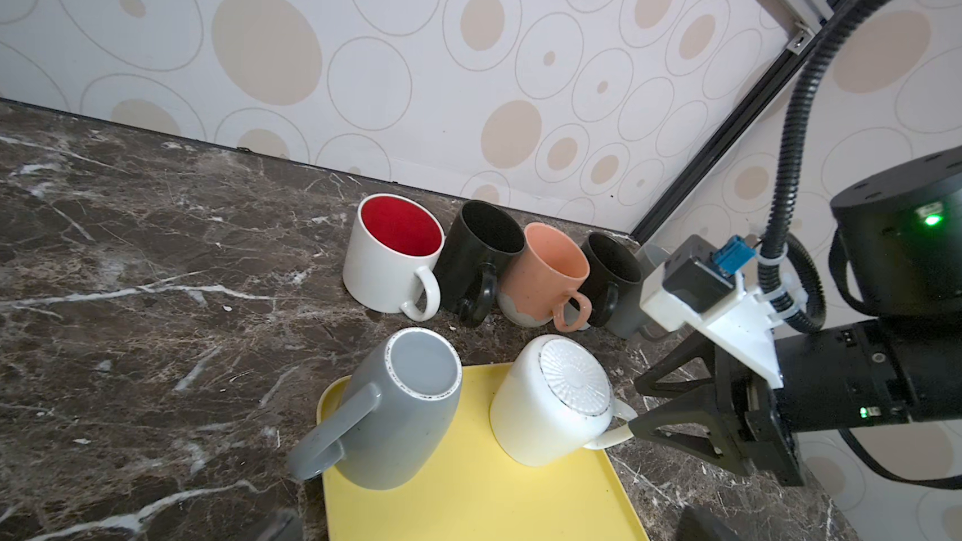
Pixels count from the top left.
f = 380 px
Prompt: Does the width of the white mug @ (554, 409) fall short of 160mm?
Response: yes

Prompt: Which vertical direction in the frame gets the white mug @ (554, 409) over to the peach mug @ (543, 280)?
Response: up

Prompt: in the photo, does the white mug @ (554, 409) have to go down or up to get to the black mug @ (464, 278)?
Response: up

